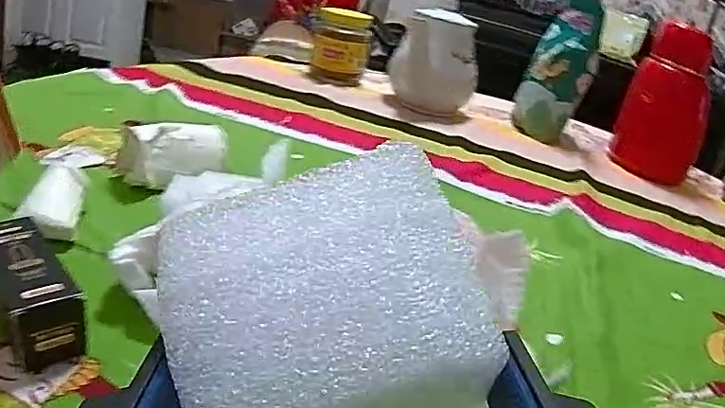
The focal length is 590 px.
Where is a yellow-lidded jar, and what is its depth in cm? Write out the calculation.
Pixel: (342, 44)
Opposite edges: (312, 43), (371, 47)
Apparent size = √((371 - 312)² + (47 - 43)²) = 59 px
Actual size ≈ 9.0 cm
Depth = focal length × actual size / apparent size = 590 × 9.0 / 59 = 90.0 cm
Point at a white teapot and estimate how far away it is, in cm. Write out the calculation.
Pixel: (434, 73)
Opposite edges: (391, 57), (478, 71)
Apparent size = √((478 - 391)² + (71 - 57)²) = 88 px
Actual size ≈ 12.4 cm
Depth = focal length × actual size / apparent size = 590 × 12.4 / 88 = 83.1 cm
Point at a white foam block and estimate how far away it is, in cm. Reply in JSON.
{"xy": [326, 324], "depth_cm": 10.1}
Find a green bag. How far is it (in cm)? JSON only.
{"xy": [562, 78], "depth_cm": 78.5}
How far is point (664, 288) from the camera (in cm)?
46.2
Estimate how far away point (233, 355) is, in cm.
9.9
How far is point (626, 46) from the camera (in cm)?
220.5
